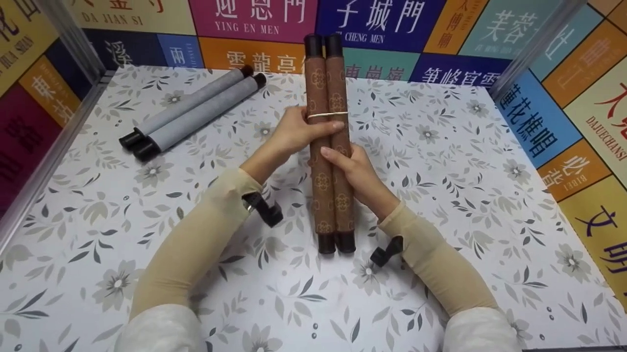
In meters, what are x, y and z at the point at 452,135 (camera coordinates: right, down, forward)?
(0.387, -0.121, 0.691)

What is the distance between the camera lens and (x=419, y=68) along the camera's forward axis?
0.77 meters

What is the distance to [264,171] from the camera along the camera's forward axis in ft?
1.26

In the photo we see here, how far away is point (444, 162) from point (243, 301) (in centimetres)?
54.5

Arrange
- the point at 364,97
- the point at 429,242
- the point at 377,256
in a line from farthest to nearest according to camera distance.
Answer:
the point at 364,97 > the point at 377,256 > the point at 429,242

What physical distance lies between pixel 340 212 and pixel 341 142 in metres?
0.12

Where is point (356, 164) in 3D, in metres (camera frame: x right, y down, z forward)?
(0.082, -0.027, 0.431)

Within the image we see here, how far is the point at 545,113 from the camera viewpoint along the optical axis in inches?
27.32

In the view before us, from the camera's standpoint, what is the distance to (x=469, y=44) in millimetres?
716

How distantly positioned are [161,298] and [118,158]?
14.88 inches

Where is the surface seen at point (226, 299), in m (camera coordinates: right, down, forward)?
(-0.132, 0.195, 0.420)

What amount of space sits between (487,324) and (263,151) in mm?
395

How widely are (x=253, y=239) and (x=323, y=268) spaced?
0.14m

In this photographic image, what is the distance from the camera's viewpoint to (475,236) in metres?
0.53

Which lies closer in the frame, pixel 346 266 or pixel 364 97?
pixel 346 266

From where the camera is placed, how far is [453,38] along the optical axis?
27.55 inches

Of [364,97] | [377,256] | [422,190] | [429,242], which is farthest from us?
[364,97]

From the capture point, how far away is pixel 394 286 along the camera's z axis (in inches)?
18.07

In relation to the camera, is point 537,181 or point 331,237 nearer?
point 331,237

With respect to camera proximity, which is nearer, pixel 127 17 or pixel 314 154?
pixel 314 154

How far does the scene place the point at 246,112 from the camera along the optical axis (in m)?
0.67

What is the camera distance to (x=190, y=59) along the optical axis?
726 millimetres

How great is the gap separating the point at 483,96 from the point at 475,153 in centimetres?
26.5
